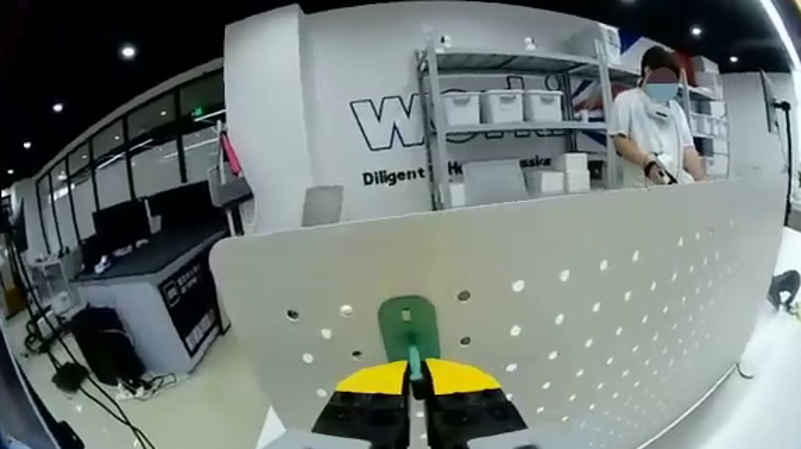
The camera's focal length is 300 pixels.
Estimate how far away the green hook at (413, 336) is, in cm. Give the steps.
Real span ~ 2.4 cm
Edges: (383, 342), (437, 333)
Span in the image = sqrt((437 - 383)**2 + (342 - 333)**2) = 55 px
Depth = focal length * real span / span in the image = 300 * 2.4 / 55 = 13.1 cm
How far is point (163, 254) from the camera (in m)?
1.548
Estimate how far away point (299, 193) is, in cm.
218.8
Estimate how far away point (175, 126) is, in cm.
253.8
